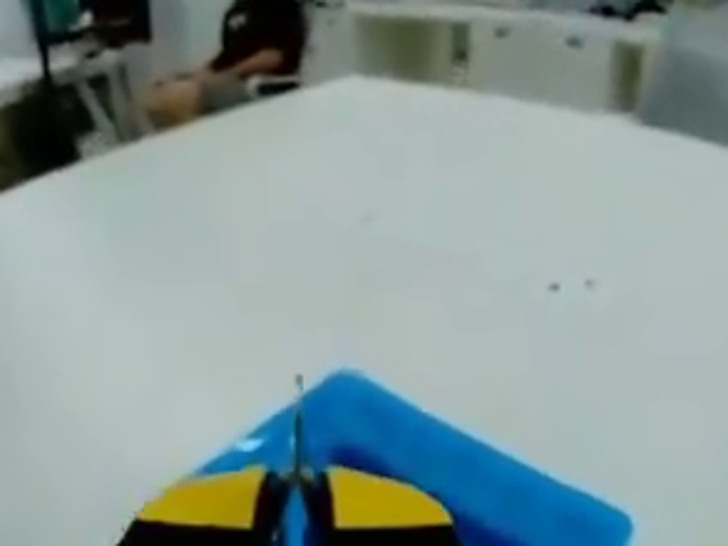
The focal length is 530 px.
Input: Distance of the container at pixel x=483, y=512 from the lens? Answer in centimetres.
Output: 23.8 cm.
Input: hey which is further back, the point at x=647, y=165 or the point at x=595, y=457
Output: The point at x=647, y=165.
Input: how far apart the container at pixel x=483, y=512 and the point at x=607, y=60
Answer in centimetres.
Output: 223.0 cm.
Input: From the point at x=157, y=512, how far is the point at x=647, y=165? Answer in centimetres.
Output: 74.6 cm.
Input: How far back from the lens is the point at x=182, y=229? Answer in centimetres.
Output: 52.4 cm.
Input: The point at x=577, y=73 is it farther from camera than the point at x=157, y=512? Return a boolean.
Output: True
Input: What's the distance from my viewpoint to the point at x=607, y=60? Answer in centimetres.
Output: 196.3 cm.
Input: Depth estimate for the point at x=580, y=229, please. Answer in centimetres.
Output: 50.8 cm.
